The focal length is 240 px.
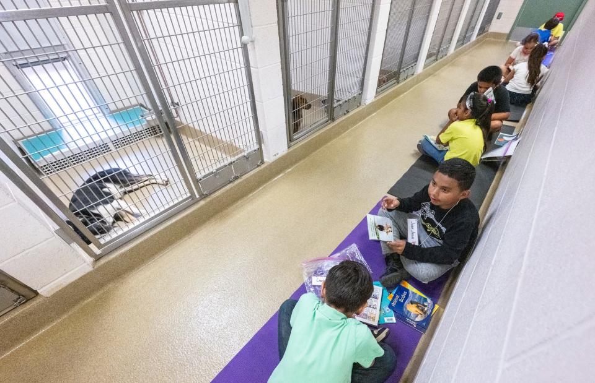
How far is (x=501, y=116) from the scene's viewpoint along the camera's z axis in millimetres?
2734

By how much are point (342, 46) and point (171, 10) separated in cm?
166

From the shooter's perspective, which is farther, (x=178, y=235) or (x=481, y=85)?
(x=481, y=85)

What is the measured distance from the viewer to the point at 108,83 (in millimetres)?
2260

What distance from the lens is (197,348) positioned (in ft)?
4.71

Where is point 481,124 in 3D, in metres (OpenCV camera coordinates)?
(1.55, -0.56, 2.05)

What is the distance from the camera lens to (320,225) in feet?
6.86

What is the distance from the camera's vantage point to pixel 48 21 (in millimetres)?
1104

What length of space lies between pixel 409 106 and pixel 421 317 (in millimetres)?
3364

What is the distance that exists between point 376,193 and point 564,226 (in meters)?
1.93

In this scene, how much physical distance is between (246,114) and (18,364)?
85.0 inches

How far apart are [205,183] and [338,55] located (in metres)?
1.98

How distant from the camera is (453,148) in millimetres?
2096

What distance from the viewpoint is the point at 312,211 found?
7.27 ft

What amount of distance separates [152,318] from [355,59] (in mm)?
3247

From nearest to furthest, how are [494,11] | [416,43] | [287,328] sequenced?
1. [287,328]
2. [416,43]
3. [494,11]

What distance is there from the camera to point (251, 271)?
1.79m

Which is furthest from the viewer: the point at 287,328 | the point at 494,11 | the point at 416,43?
the point at 494,11

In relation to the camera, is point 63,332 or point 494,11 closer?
point 63,332

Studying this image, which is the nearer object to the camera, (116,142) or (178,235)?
(116,142)

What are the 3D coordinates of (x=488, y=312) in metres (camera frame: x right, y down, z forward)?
(0.49, 0.31, 0.63)

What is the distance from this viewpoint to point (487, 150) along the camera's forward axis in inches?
114

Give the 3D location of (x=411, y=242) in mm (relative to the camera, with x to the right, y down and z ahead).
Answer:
(773, 345, 1655)
